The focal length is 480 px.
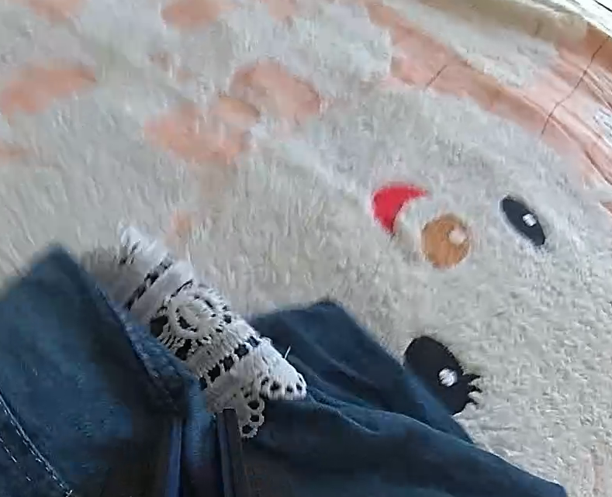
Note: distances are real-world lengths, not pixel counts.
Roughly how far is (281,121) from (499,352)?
0.494ft

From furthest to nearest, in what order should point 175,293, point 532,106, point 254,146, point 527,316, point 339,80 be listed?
1. point 532,106
2. point 339,80
3. point 254,146
4. point 527,316
5. point 175,293

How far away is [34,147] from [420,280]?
0.600 ft

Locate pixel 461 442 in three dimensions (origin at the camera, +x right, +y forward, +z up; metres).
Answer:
(0.047, 0.125, -0.053)

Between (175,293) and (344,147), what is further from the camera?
(344,147)

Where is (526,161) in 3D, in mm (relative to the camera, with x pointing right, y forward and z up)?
(140, 276, 57)

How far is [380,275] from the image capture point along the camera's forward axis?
19.1cm

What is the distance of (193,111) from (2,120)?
100 millimetres

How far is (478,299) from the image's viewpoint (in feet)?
0.651

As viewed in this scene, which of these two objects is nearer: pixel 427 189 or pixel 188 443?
pixel 188 443

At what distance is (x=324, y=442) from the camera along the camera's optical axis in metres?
0.119

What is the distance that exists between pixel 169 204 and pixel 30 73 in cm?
13.6

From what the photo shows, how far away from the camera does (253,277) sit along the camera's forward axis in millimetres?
177

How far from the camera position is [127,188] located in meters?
0.191

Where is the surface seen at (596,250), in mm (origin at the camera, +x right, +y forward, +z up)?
(176, 248, 5)

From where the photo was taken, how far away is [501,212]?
23.8 centimetres

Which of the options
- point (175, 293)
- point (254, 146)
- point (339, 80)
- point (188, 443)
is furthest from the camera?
point (339, 80)

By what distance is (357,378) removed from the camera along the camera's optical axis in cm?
13.9

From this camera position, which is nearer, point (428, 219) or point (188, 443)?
point (188, 443)

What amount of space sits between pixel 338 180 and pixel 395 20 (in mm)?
209

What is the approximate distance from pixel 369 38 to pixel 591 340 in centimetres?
24.1

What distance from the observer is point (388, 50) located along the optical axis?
0.316 meters

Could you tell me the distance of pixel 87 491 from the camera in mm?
89
